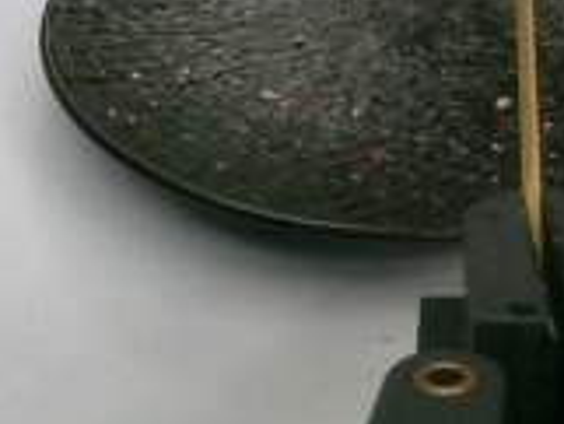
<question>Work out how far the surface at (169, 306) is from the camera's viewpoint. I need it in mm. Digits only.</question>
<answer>195</answer>
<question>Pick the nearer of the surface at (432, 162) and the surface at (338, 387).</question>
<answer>surface at (338, 387)</answer>
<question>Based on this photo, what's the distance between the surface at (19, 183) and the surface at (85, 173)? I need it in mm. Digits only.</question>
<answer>17</answer>
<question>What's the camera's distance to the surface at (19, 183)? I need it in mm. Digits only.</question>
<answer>228</answer>
